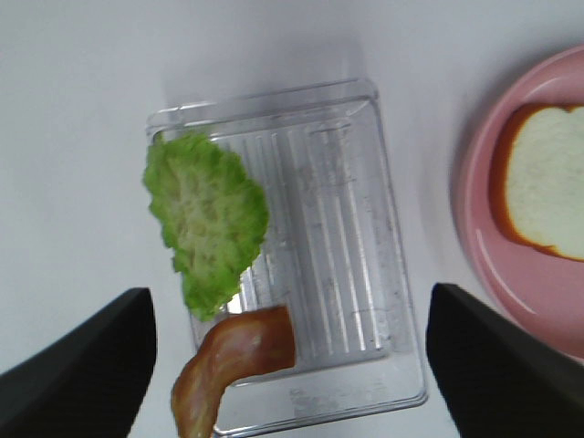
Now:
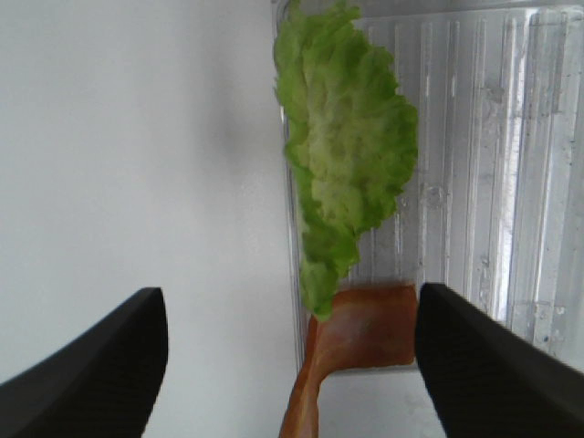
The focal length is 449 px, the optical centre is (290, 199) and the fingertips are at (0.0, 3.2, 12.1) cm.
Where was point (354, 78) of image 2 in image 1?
[217, 171]
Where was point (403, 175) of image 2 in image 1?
[261, 229]
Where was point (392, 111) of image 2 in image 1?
[246, 190]
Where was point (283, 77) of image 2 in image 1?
[147, 172]
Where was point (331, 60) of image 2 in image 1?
[198, 163]
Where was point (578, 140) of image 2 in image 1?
[369, 196]
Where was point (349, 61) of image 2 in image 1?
[212, 162]
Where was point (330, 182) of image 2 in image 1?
[209, 237]
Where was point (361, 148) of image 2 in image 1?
[229, 214]
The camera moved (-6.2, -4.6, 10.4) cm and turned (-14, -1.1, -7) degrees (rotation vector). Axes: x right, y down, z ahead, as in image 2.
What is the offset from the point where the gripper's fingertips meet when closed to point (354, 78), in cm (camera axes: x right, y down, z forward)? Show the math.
In image 1: (217, 171)
Lens distortion: small
Without the rotation = (217, 171) rotated by (14, 1.1, 7) degrees = (234, 49)
Disparity in x = 234 - 354 = -120 px
Pixels from centre = 234 - 290 = -56 px
Depth = (focal length * move right - pixels from centre * move ahead) / disparity = (449 * (-6.2) - (-56) * 10.4) / (-120) = (-2783.8 - (-582.4)) / (-120) = -2201.4 / (-120) = 18.3 cm
Right of the camera = (x - centre x) * depth / focal length = (354 - 290) * 18.3 / 449 = 2.6 cm
Down from the camera = (y - centre y) * depth / focal length = (78 - 199) * 18.3 / 449 = -4.9 cm
From the fingertips = (right, down, depth) - fingertips = (2.6, -4.9, 18.3) - (0.0, 3.2, 12.1) = (2.6, -8.1, 6.2) cm
Is that point where the fingertips would close? no
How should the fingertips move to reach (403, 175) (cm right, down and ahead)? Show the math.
In image 1: (261, 229)
Lens distortion: small
Without the rotation = (261, 229) rotated by (14, 1.1, 7) degrees = (273, 115)
Disparity in x = 273 - 403 = -130 px
Pixels from centre = 273 - 290 = -17 px
Depth = (focal length * move right - pixels from centre * move ahead) / disparity = (449 * (-6.2) - (-17) * 10.4) / (-130) = (-2783.8 - (-176.8)) / (-130) = -2607 / (-130) = 20.1 cm
Right of the camera = (x - centre x) * depth / focal length = (403 - 290) * 20.1 / 449 = 5.1 cm
Down from the camera = (y - centre y) * depth / focal length = (175 - 199) * 20.1 / 449 = -1.1 cm
From the fingertips = (right, down, depth) - fingertips = (5.1, -1.1, 20.1) - (0.0, 3.2, 12.1) = (5.1, -4.3, 8.0) cm
Is that point where the fingertips would close? no
